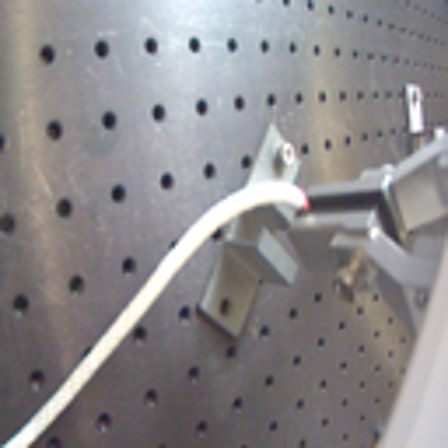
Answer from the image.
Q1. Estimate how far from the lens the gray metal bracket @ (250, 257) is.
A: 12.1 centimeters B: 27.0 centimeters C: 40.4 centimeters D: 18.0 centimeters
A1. D

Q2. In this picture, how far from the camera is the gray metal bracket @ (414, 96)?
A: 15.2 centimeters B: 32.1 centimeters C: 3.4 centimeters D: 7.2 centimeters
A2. B

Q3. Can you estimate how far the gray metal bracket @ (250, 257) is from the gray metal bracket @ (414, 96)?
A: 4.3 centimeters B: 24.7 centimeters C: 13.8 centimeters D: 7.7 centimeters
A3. B

